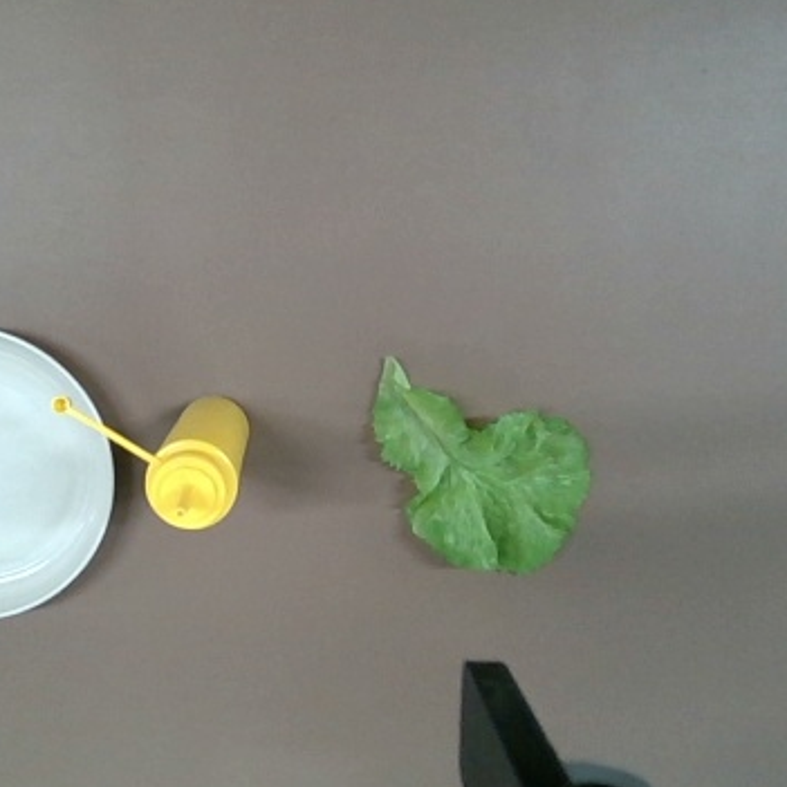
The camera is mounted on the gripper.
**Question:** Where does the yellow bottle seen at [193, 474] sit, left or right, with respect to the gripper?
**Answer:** left

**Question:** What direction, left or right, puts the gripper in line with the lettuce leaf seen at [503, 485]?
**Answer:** right

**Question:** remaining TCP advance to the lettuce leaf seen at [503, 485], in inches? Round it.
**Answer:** 16

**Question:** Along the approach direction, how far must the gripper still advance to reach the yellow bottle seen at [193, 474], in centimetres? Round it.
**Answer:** 27

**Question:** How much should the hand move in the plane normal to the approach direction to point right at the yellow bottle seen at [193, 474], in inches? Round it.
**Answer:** 1 to the left and 1 down

